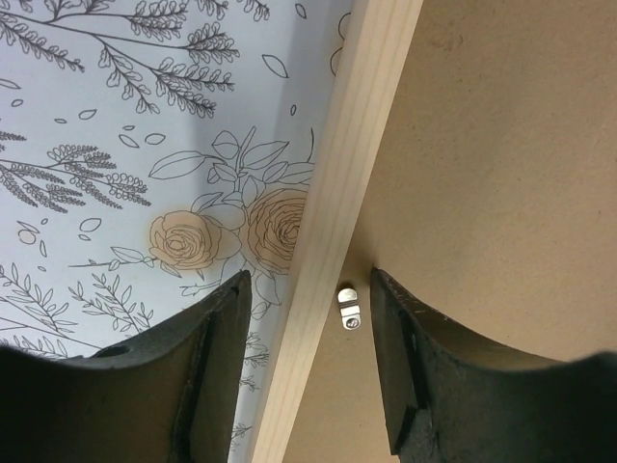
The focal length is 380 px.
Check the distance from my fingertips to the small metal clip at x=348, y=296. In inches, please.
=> 0.7 inches
